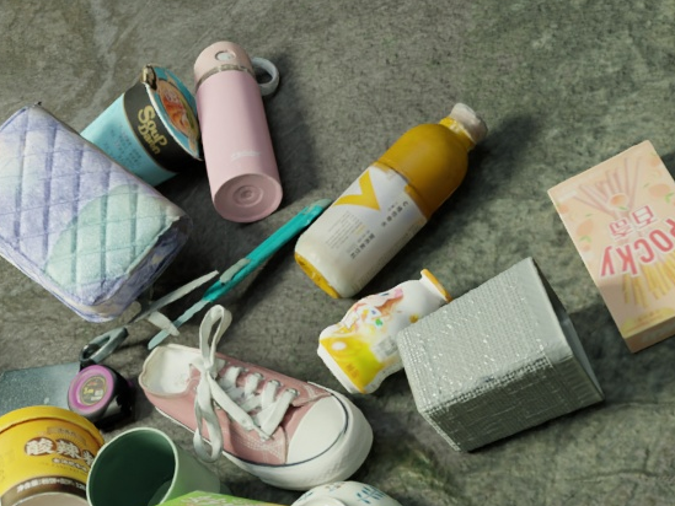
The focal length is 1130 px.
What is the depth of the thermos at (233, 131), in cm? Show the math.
Opposite edges: (219, 41), (252, 222)
Actual size parallel to the image plane ≈ 17.8 cm
Size in the image = √((252 − 219)² + (222 − 41)²) = 184 px
Depth = focal length × actual size ÷ size in the image = 1130 × 17.8 ÷ 184 = 109.3 cm
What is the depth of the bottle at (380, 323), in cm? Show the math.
Opposite edges: (333, 375), (440, 282)
Actual size parallel to the image plane ≈ 11.2 cm
Size in the image = √((440 − 333)² + (375 − 282)²) = 142 px
Depth = focal length × actual size ÷ size in the image = 1130 × 11.2 ÷ 142 = 89.1 cm
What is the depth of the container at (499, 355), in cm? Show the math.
Opposite edges: (413, 400), (573, 326)
Actual size parallel to the image plane ≈ 12.7 cm
Size in the image = √((573 − 413)² + (400 − 326)²) = 176 px
Depth = focal length × actual size ÷ size in the image = 1130 × 12.7 ÷ 176 = 81.5 cm
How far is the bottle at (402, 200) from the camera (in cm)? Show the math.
Opposite edges: (476, 114), (313, 282)
Actual size parallel to the image plane ≈ 19.6 cm
Size in the image = √((476 − 313)² + (282 − 114)²) = 234 px
Depth = focal length × actual size ÷ size in the image = 1130 × 19.6 ÷ 234 = 94.6 cm
